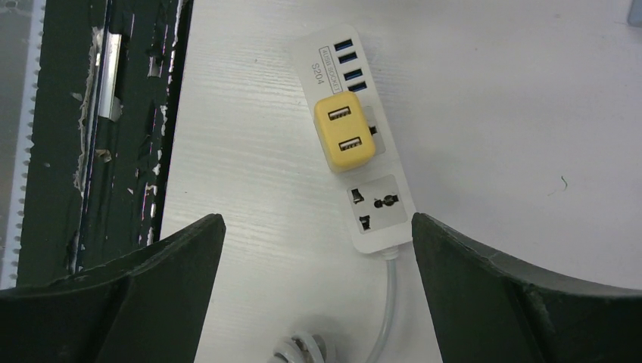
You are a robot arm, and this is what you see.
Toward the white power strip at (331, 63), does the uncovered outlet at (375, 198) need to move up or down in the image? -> Up
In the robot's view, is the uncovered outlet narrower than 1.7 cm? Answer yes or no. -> No
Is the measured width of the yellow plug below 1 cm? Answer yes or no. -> No
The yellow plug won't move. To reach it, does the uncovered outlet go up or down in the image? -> Up
